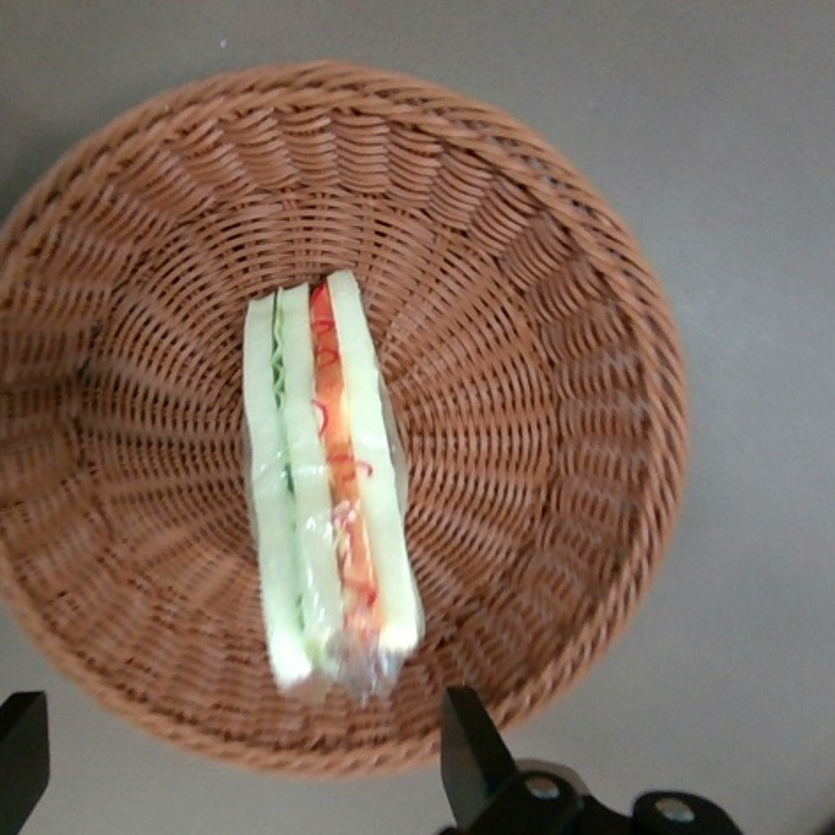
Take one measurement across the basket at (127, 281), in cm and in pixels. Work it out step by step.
Actual span ~ 28.9 cm
Edge pixels: (316, 64), (316, 774)
Span in the image = 774 - 64 = 710 px
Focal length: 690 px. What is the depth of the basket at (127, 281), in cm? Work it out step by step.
Depth = focal length * actual span / span in the image = 690 * 28.9 / 710 = 28.1 cm
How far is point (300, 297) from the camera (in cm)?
26.6
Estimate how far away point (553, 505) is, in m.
0.315
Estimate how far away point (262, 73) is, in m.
0.243
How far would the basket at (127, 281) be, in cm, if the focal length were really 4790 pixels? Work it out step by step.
Depth = focal length * actual span / span in the image = 4790 * 28.9 / 710 = 195.0 cm
